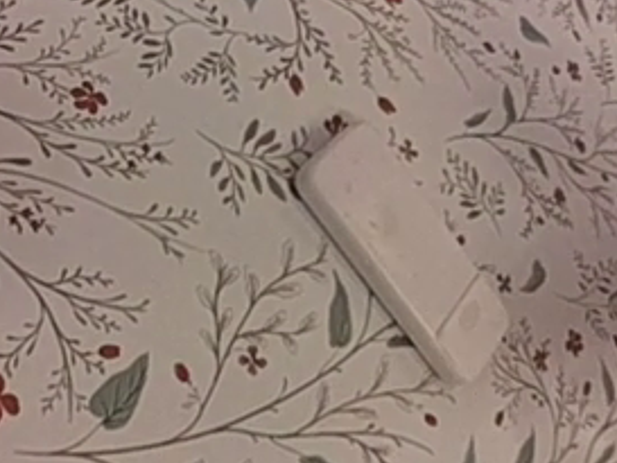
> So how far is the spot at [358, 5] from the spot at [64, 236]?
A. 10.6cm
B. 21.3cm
B. 21.3cm
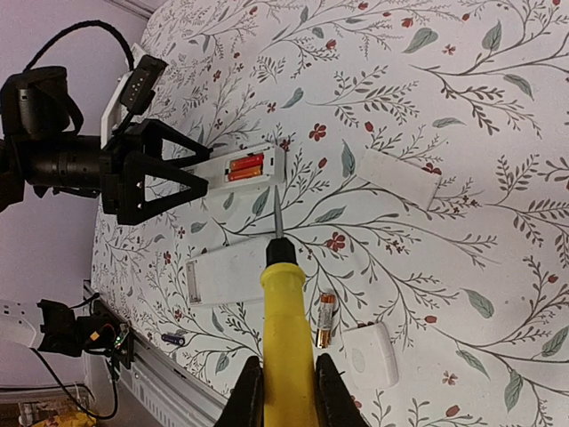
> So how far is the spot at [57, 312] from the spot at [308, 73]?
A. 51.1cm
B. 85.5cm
A. 51.1cm
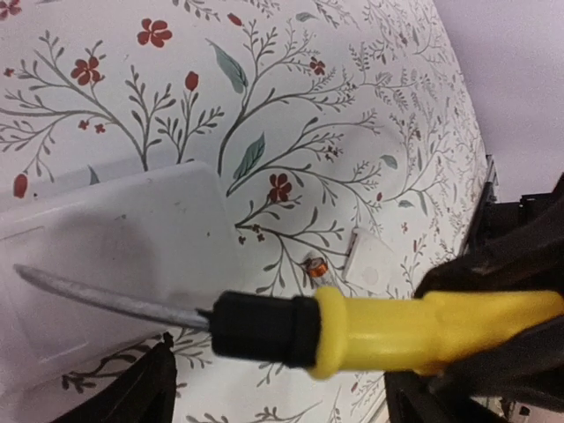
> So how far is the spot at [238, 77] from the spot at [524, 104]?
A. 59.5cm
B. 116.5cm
A. 59.5cm
